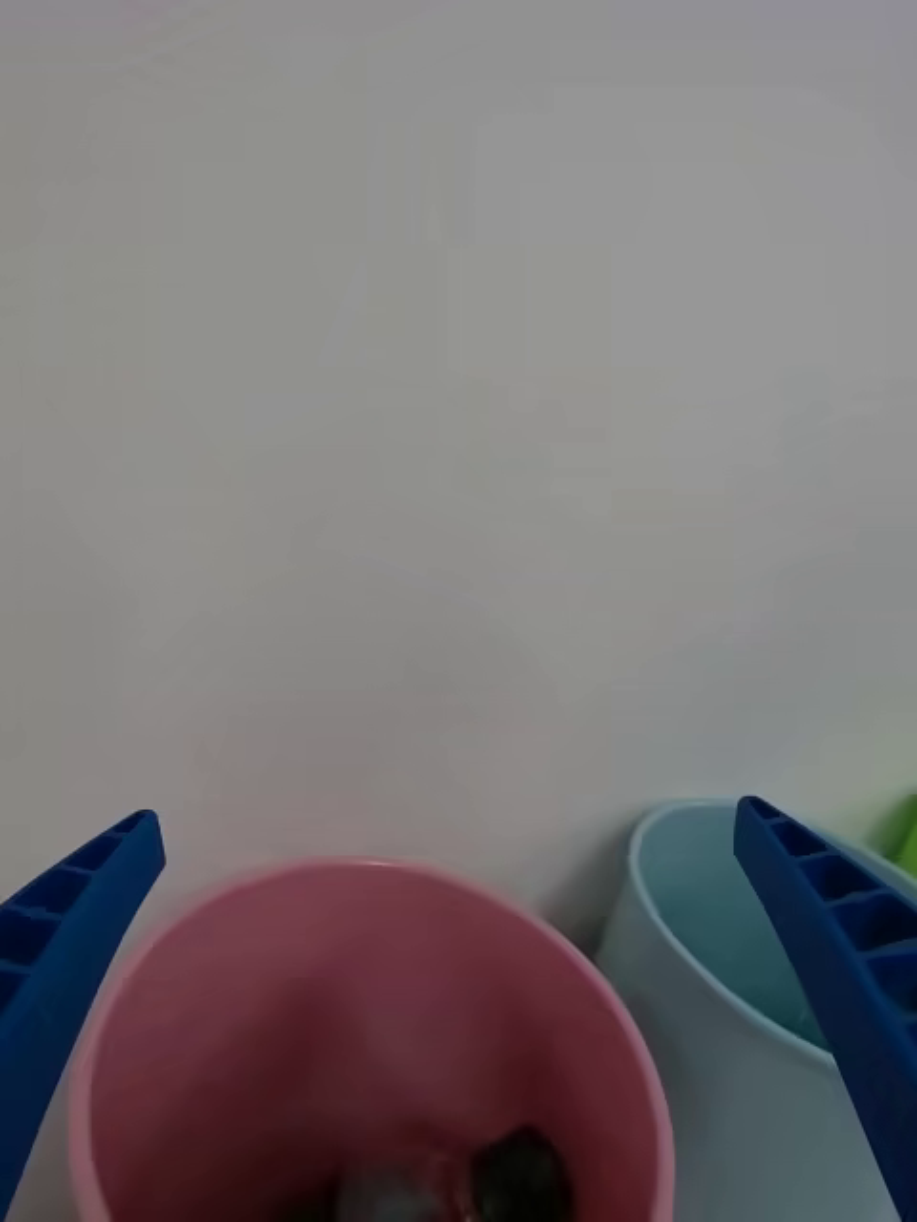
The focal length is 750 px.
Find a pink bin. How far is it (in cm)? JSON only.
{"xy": [262, 1041], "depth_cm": 28.4}
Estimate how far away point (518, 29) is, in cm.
22.9
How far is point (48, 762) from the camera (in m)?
0.25
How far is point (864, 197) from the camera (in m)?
0.30
